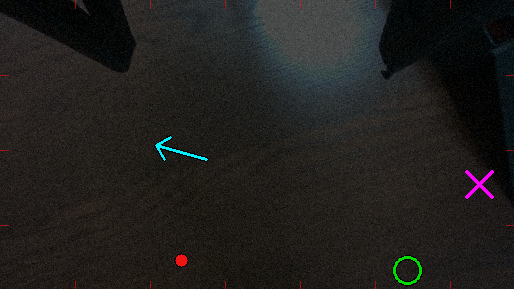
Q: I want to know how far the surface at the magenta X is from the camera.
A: around 30.3 cm
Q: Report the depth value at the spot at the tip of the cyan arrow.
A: around 36.5 cm
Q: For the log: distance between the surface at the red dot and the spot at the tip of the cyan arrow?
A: around 16.0 cm
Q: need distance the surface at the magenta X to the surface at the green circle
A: around 13.2 cm
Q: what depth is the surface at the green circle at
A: around 30.6 cm
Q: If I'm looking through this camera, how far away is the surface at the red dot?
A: around 34.6 cm
